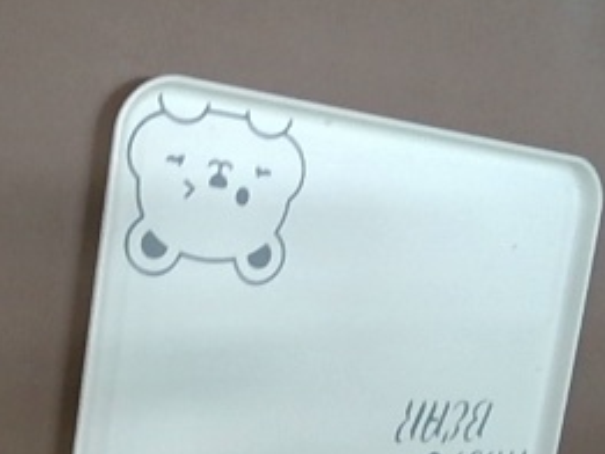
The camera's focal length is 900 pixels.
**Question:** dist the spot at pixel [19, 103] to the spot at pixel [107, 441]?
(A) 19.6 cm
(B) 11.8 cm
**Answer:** A

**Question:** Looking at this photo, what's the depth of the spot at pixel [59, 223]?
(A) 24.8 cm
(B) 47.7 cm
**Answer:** B

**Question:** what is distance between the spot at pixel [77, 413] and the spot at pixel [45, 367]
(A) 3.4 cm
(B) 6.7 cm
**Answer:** A

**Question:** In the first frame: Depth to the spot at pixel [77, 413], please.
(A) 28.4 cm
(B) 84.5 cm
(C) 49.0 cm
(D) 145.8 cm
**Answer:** C

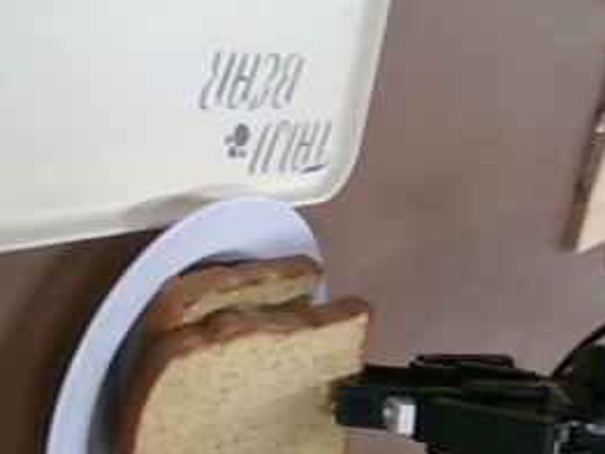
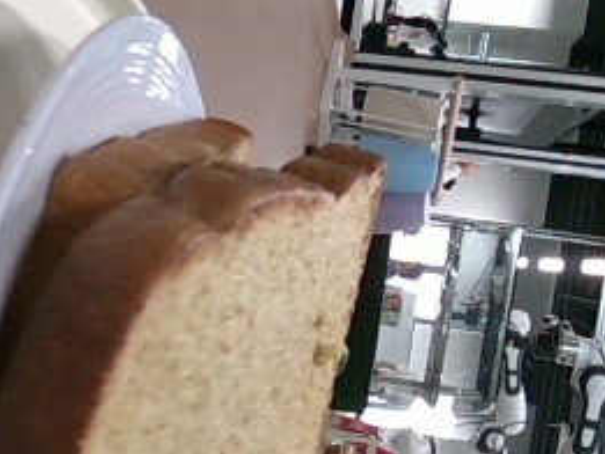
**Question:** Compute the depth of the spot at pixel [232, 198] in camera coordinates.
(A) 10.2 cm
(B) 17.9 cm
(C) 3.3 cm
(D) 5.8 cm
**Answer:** B

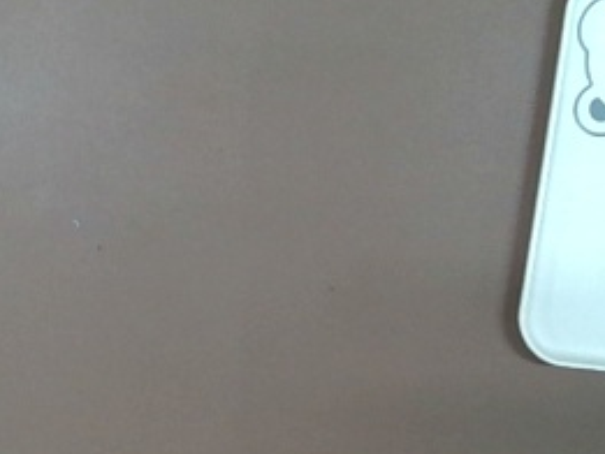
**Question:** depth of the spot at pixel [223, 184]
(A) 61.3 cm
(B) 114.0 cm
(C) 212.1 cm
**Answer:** A

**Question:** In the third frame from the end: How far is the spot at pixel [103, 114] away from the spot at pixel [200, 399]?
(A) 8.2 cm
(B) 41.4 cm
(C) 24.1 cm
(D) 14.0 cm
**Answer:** D

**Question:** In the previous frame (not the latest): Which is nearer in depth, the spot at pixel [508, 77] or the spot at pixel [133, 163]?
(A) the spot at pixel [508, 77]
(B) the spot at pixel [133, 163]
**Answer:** B

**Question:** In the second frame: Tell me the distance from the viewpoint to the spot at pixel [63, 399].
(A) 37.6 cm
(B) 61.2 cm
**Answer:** A

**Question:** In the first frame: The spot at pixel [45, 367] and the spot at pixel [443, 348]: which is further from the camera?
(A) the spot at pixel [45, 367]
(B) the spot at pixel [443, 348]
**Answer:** B

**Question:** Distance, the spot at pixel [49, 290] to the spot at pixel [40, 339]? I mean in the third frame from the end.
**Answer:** 2.4 cm

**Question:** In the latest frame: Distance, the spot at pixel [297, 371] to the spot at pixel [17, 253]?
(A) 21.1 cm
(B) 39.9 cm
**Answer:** A

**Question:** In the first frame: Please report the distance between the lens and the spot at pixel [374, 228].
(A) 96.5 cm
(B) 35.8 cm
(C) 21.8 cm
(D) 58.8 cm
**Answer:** D

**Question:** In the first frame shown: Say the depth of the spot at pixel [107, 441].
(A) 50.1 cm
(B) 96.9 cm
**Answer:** A

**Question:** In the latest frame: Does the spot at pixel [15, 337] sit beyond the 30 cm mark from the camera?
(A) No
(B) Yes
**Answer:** B

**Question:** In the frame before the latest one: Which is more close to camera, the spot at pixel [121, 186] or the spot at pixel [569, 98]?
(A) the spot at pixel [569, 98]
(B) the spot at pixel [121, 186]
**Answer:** B

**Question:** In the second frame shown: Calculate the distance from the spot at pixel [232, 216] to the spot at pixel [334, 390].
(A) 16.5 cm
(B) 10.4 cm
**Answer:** B

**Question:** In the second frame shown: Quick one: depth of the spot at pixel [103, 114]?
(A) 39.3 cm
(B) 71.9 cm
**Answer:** A

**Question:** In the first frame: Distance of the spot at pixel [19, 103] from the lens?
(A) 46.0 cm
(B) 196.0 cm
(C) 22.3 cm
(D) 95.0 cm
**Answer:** A

